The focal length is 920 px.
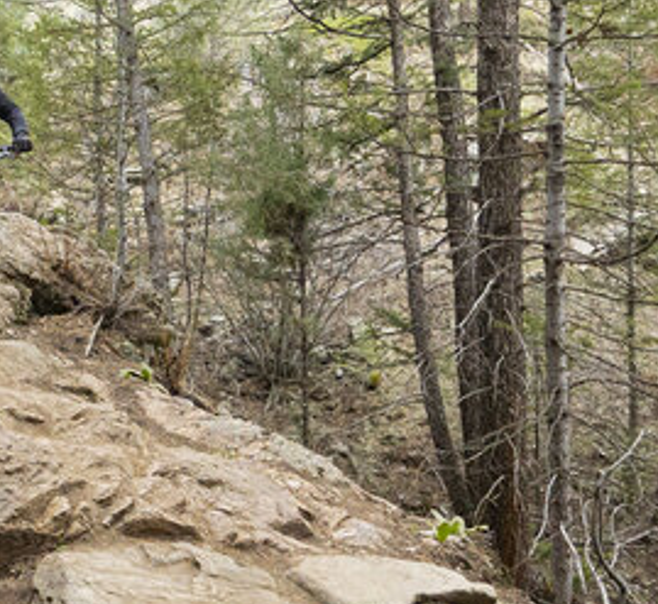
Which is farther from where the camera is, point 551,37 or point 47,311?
point 47,311

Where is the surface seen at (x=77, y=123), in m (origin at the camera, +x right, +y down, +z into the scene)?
(-3.99, -2.75, 14.75)

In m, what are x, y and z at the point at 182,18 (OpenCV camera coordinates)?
(-2.09, -3.85, 13.43)

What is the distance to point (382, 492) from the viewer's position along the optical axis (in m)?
11.4

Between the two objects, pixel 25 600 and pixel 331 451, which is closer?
pixel 25 600

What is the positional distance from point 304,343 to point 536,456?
4497 millimetres

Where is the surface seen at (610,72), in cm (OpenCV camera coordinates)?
(223, -179, 816)

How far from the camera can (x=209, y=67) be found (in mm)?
13263

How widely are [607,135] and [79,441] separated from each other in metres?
5.12

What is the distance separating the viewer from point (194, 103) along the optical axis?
1322 cm

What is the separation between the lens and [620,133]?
819 cm

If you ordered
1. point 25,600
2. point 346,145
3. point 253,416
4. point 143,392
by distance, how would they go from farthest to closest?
point 253,416
point 346,145
point 143,392
point 25,600

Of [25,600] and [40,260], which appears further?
[40,260]

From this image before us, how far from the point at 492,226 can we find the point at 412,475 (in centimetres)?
497

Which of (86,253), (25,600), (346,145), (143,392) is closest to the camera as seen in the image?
(25,600)

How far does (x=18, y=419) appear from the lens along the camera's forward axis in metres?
5.23

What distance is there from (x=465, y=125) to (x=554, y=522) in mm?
2788

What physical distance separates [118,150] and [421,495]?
667 centimetres

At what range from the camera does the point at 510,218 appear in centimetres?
776

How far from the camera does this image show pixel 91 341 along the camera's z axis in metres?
7.24

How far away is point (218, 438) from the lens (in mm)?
6208

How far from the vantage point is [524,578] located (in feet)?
22.7

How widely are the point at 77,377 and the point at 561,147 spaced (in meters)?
3.50
